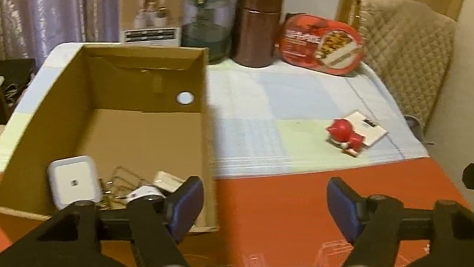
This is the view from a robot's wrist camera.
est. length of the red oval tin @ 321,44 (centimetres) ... 21.1
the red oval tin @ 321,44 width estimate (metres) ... 0.130
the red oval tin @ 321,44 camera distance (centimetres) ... 75.6
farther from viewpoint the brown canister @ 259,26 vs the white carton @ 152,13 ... brown canister
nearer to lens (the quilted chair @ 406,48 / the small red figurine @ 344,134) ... small red figurine
